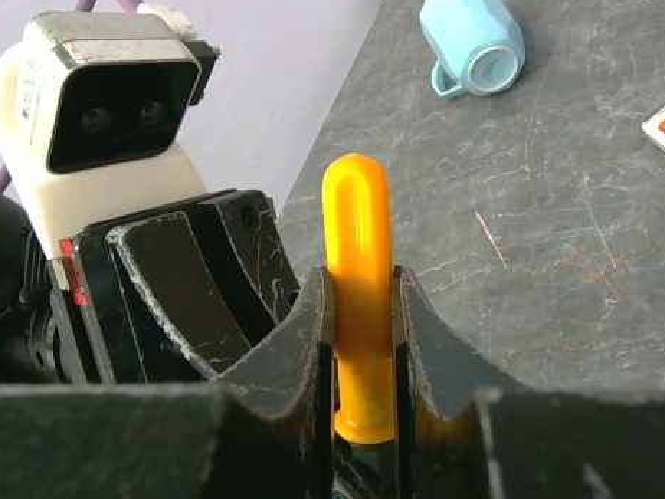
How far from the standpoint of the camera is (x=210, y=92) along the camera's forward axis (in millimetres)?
770

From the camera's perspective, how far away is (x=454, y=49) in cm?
49.1

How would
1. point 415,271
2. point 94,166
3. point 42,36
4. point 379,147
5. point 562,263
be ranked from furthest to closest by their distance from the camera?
point 379,147
point 415,271
point 562,263
point 94,166
point 42,36

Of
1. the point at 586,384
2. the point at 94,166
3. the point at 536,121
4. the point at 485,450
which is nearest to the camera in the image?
the point at 485,450

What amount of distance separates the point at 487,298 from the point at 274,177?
473mm

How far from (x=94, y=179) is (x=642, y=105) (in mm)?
381

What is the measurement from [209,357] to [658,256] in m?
0.303

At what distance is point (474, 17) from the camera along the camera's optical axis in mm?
481

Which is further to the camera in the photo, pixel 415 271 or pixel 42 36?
pixel 415 271

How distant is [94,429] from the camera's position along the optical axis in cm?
3.5

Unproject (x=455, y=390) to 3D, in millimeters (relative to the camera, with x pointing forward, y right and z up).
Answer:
(79, 17, -20)

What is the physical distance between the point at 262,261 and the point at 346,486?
7.2 cm

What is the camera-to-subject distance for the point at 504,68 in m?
0.487

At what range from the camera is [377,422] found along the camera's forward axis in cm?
14.4

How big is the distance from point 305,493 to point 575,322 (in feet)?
1.110

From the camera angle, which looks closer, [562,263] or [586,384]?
[586,384]

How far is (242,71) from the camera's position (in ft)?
2.582

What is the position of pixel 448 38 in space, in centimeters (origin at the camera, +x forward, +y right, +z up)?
(49.8, 10.6, 19.4)

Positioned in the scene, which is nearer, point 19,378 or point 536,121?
point 19,378

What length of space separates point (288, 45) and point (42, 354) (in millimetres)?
690

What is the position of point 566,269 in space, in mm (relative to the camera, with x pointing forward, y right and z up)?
(391, 167, -14)

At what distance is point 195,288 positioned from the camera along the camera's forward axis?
16.5 cm

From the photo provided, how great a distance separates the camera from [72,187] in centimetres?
17.2
